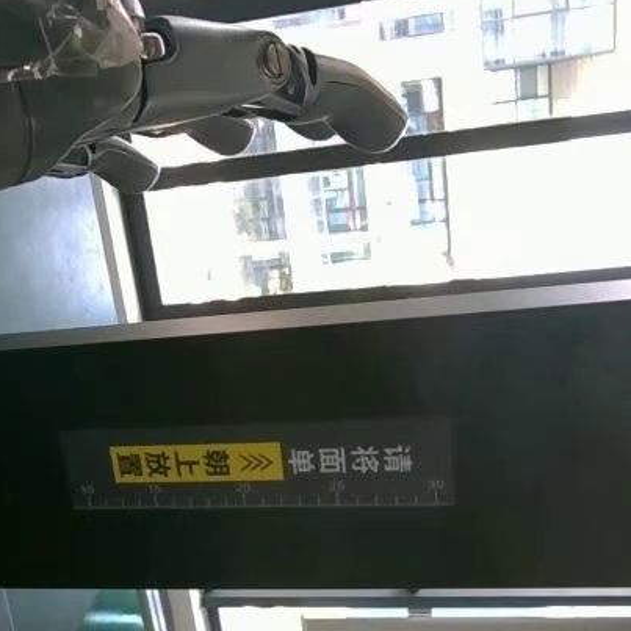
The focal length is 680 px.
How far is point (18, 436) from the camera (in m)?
0.375
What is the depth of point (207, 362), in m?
0.344
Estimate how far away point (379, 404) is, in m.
0.333
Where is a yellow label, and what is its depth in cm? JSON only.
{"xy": [180, 462], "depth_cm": 35.9}
